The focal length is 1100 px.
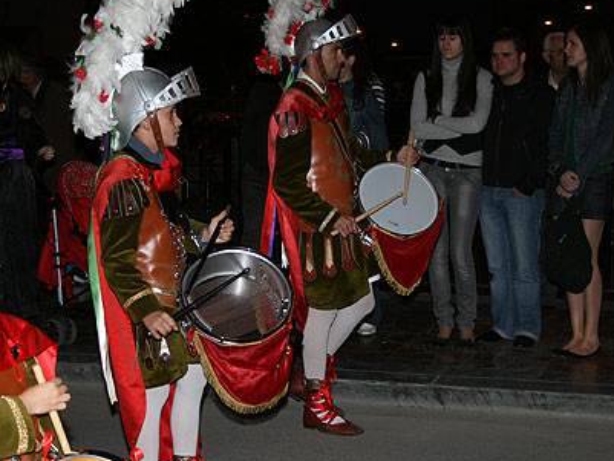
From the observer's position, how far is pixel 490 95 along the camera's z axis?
8.13 metres

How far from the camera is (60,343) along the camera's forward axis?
8.71 meters

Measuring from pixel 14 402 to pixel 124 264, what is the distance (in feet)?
4.66

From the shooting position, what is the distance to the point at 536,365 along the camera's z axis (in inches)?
301

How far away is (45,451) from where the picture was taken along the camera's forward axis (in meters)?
3.59

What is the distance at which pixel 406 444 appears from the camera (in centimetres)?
635

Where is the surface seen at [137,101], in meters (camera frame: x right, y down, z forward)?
(-0.74, -0.56, 4.80)

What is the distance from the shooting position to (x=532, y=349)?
26.6ft

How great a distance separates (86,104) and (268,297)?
3.91ft

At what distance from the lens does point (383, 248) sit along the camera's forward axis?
265 inches

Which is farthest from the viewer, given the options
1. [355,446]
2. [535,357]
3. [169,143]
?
[535,357]

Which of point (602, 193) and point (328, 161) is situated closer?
point (328, 161)

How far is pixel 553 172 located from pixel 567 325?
5.08 ft

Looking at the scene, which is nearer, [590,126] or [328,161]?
[328,161]

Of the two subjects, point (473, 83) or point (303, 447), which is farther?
point (473, 83)

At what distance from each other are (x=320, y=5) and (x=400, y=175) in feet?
3.92

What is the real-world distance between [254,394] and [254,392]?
0.01 m

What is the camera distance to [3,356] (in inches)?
137

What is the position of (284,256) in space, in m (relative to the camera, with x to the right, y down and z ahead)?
(-0.14, 0.16, 6.67)

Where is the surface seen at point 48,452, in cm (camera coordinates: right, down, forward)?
(-84, 72, 359)

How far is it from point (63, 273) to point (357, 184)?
3.49 metres

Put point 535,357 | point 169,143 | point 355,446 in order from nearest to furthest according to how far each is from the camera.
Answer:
point 169,143, point 355,446, point 535,357

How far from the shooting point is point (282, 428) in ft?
22.1
